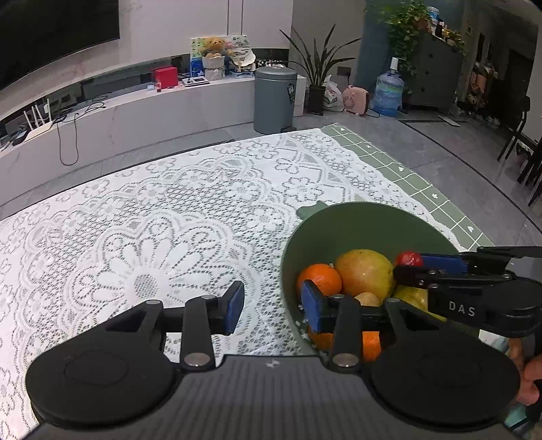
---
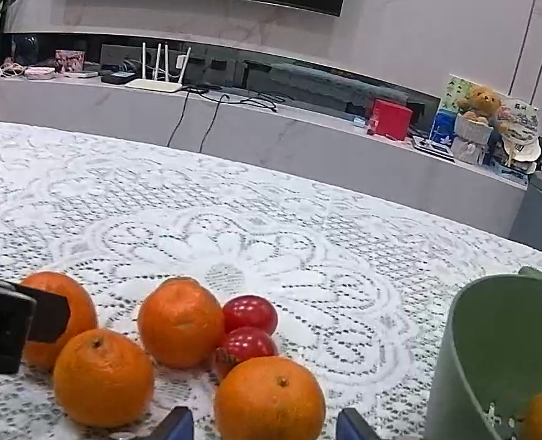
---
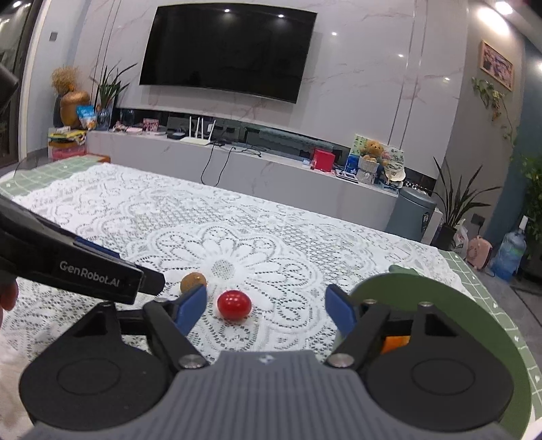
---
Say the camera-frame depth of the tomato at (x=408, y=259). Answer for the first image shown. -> about 205 mm
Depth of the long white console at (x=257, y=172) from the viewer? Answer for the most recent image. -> about 1555 mm
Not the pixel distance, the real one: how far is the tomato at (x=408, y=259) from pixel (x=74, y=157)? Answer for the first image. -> about 1607 mm
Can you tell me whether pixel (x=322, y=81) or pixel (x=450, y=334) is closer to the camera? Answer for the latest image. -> pixel (x=450, y=334)
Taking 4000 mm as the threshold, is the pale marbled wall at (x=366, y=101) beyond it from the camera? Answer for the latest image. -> no
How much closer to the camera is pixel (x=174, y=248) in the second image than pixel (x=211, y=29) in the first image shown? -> 890 mm
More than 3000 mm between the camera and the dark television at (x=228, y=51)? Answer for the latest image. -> no
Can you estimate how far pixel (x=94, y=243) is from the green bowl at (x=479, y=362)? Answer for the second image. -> about 270 mm
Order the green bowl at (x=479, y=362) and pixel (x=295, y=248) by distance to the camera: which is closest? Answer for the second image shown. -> the green bowl at (x=479, y=362)
